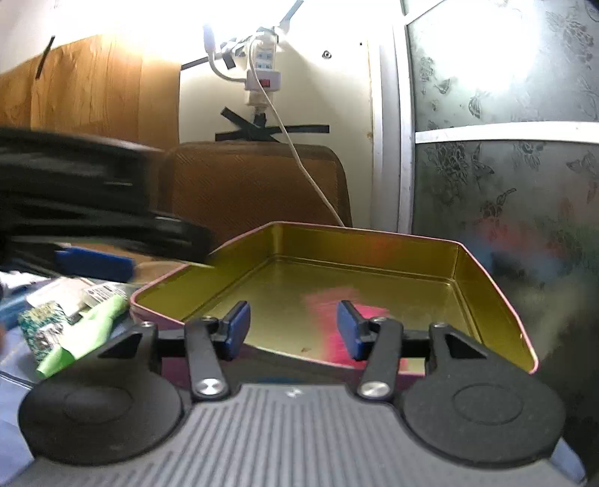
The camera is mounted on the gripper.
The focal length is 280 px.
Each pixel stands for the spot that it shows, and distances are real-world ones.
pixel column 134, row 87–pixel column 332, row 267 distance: 52.0 cm
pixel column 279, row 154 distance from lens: 49.9 cm
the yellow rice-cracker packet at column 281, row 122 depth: not visible
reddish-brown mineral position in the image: reddish-brown mineral not found
